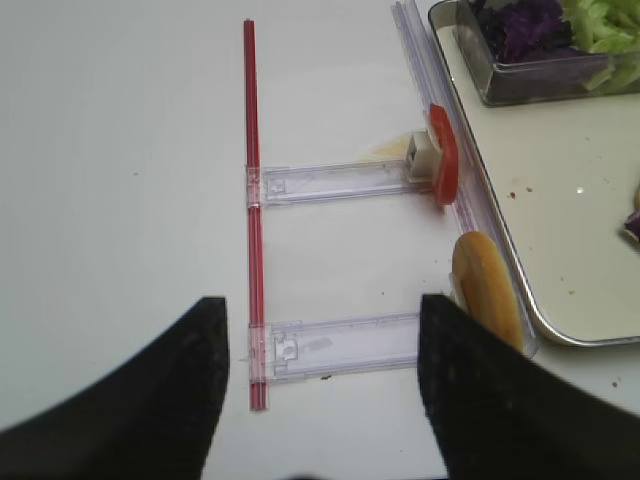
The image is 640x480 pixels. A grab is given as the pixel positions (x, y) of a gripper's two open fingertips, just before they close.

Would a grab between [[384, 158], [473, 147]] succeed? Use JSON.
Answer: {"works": false, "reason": "blocked"}

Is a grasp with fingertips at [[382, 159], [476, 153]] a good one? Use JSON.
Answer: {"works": false, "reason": "blocked"}

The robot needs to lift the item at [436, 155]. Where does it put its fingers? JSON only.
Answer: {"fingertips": [[402, 173], [462, 172]]}

